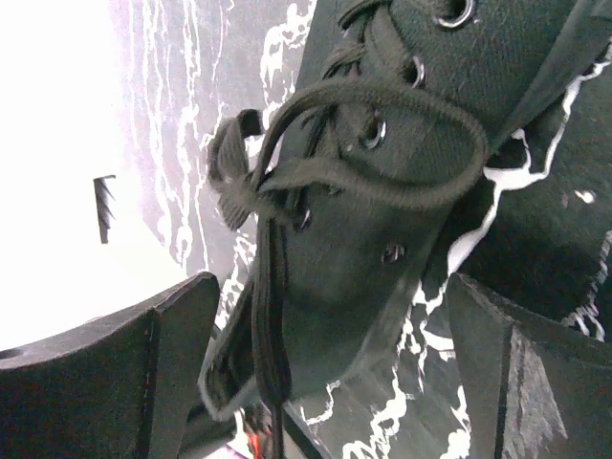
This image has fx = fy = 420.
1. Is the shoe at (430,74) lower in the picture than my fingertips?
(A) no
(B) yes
(A)
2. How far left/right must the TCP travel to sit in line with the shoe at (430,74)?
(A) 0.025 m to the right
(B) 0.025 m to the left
(A)
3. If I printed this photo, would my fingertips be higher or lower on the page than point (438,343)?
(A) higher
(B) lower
(A)
